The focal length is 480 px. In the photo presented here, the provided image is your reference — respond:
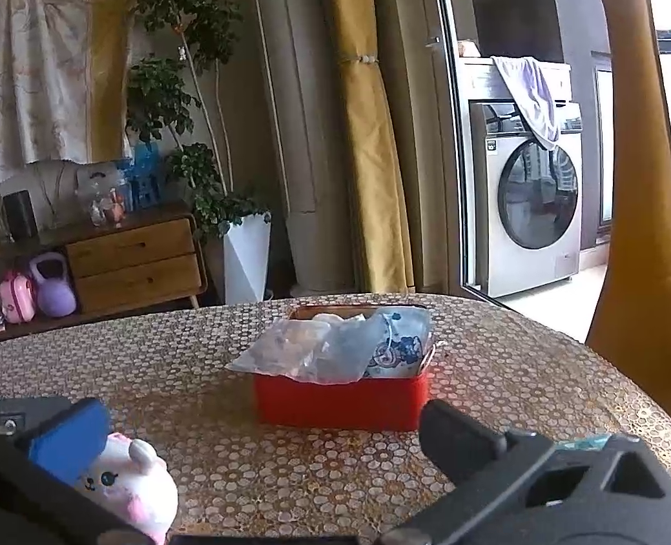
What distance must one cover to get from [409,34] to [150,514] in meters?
1.617

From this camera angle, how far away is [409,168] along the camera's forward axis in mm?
1702

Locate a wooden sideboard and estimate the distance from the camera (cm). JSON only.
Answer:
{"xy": [133, 265], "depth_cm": 171.6}

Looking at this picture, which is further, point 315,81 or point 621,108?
point 315,81

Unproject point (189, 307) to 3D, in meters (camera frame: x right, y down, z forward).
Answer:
(-0.589, 0.139, 1.885)

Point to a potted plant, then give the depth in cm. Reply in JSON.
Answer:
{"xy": [236, 245], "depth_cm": 184.1}

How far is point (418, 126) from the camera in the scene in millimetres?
1621

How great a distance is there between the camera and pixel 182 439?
0.471m

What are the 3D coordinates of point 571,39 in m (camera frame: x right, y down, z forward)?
(1.109, -1.053, 1.820)

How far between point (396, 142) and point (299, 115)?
377 millimetres

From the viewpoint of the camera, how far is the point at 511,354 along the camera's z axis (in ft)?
1.888

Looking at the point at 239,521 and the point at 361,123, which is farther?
the point at 361,123

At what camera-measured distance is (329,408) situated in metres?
0.467

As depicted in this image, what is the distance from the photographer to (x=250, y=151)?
1.916m

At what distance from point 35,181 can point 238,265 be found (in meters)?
0.989

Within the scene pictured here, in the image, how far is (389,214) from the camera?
1736 millimetres

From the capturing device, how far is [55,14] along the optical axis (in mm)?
1552

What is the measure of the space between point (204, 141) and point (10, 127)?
2.750ft
